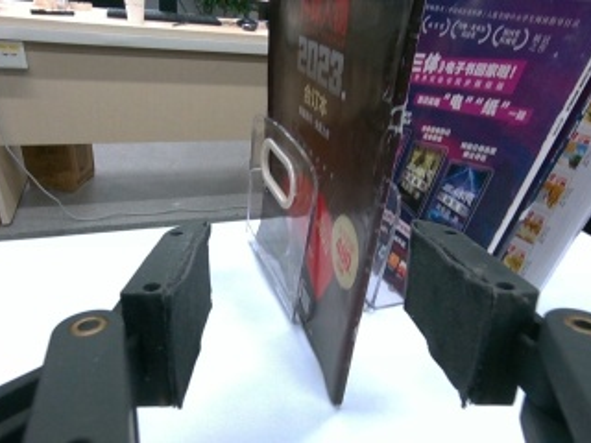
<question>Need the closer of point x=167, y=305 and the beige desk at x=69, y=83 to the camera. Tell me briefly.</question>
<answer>Point x=167, y=305, by the look of it.</answer>
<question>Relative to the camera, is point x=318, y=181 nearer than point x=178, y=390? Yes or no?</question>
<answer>No.</answer>
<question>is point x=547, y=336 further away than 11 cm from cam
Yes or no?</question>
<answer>No.</answer>
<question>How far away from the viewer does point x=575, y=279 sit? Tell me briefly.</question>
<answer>It's about 46.9 cm away.</answer>
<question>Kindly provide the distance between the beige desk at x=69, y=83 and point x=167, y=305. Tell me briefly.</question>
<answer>Roughly 154.5 cm.</answer>
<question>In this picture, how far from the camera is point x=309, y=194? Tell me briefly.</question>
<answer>About 28.8 cm.</answer>
